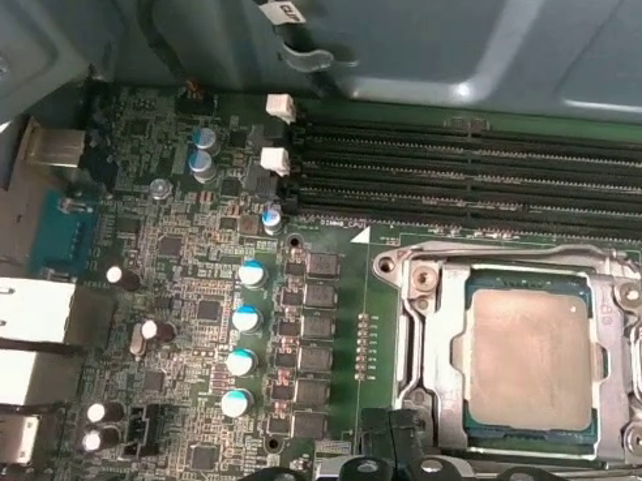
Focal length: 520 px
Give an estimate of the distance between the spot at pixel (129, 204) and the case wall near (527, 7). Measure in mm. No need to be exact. Approximately 144 millimeters.
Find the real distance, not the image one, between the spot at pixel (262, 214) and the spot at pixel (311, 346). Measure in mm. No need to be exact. Approximately 48 millimeters.
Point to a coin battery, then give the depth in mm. I don't see any coin battery in this image.
